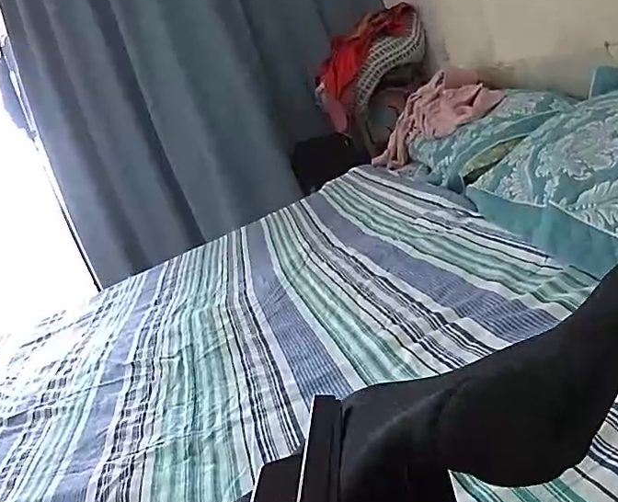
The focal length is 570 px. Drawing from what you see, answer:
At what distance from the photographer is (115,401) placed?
0.825m

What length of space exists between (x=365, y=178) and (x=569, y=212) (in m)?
1.031

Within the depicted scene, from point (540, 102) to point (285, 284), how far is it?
0.667 meters

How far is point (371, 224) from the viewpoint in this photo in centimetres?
122.4

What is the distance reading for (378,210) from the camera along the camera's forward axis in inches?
51.14

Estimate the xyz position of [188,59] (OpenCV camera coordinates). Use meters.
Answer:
(-0.528, -0.824, 2.313)

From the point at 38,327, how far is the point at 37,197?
5.388ft

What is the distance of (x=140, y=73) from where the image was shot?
236.8 cm

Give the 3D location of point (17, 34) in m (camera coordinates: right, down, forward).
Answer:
(-1.351, -0.995, 2.231)

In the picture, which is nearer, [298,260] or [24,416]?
[24,416]

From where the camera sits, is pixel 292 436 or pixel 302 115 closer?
pixel 292 436

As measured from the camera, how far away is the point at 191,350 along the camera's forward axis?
91.6 centimetres

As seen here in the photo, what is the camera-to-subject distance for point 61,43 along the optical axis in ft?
7.469

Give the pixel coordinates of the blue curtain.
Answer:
(156, 39)

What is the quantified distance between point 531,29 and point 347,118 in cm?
114.3

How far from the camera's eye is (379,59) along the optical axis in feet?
7.266

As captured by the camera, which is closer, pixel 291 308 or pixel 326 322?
pixel 326 322

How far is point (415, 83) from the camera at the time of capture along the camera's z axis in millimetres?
2360

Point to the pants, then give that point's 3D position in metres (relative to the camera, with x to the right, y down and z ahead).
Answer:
(524, 397), at (0.036, 0.024, 0.087)
